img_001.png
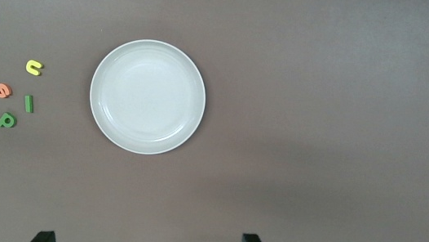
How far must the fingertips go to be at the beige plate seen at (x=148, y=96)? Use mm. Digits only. 416
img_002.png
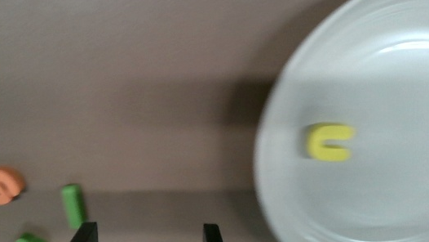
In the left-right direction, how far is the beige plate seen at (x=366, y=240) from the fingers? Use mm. right: 147
